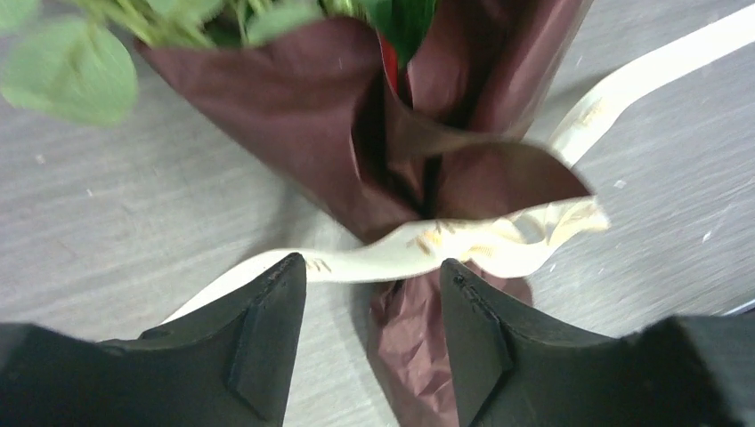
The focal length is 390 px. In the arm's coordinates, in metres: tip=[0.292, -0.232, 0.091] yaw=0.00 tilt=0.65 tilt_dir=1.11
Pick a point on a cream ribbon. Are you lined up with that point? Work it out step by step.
Cream ribbon: at (496, 242)
Spot straight below the gripper: (369, 260)
Offset right in the image ≈ 0.050 m
Offset up in the image ≈ 0.005 m
Image right, in the arm's axes = (cos(yaw), sin(yaw)) = (cos(0.00), sin(0.00)) = (1.000, 0.000)
Image up, in the arm's axes = (-sin(yaw), cos(yaw)) = (0.000, 1.000)
Move = offset right × image right + offset up × image up = 0.050 × (1.000, 0.000) + 0.005 × (0.000, 1.000) = (0.050, 0.005) m
Target = tip + move = (0.292, -0.232) + (0.050, 0.005) = (0.342, -0.227) m
Length of the move = √(0.050² + 0.005²) = 0.050 m
Lined up (within 0.02 m)? 0.050 ≥ 0.02, so no
